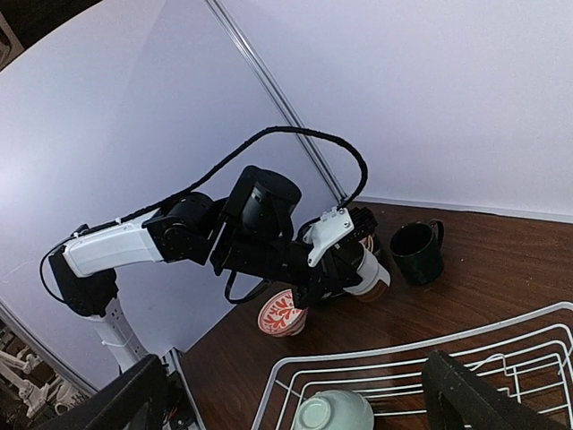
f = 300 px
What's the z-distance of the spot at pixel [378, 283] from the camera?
The depth is 44.5 cm.
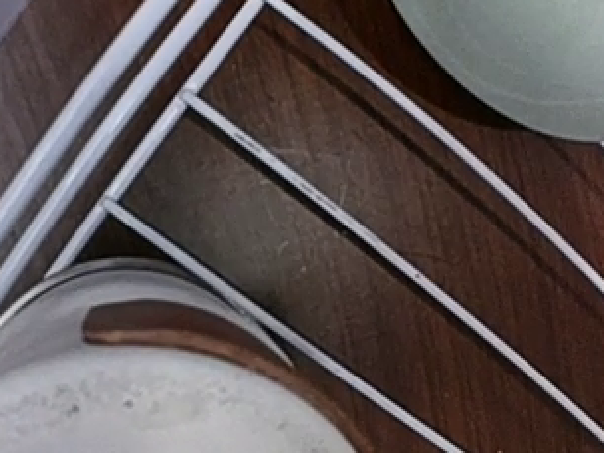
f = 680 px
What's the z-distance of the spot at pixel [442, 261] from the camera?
The depth is 18.7 cm.
